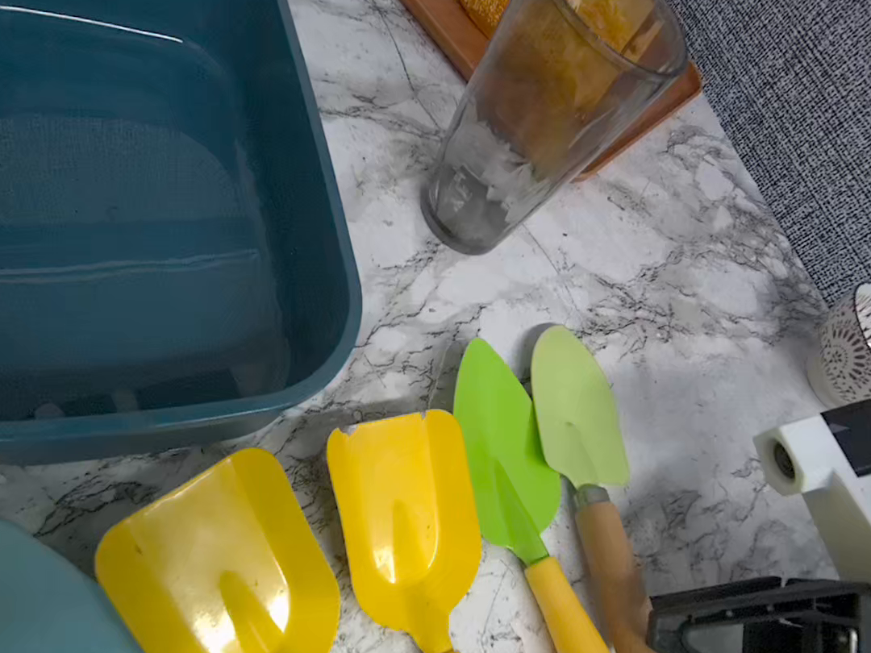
How long is it, the green blade at [577, 405] in inches? A rough figure will do. Say it as you would aloud. four inches
Which of these is closer to the viewer: the shovel at [399, 465] or the green blade at [577, 405]? the shovel
